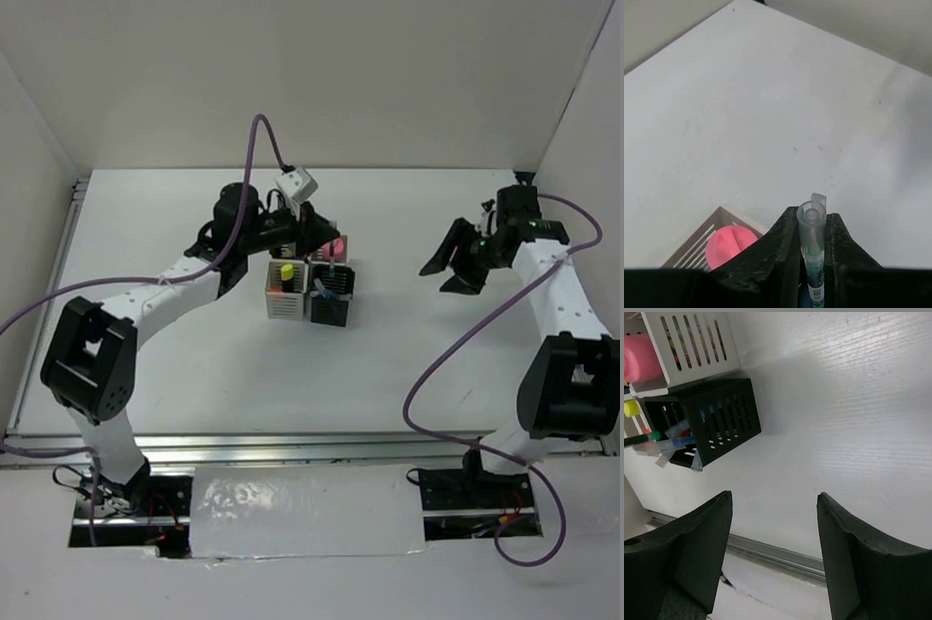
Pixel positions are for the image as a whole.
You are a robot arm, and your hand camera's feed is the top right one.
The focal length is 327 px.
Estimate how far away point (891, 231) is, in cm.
42.1
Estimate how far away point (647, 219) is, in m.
0.384
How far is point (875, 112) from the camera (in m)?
0.535
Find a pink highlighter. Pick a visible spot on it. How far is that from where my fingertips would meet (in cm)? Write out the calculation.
Where the fingertips would meet: at (813, 219), depth ≈ 14.9 cm
Pink highlighter: at (728, 245), depth ≈ 24.7 cm
Ahead = object depth - fingertip depth = 24.7 - 14.9 = 9.8 cm
Right of the fingertips ≈ -6.8 cm
Down from the fingertips ≈ 3.1 cm
Total distance = √(ahead² + right² + down²) = √(9.8² + (-6.8)² + 3.1²) = 12.3 cm
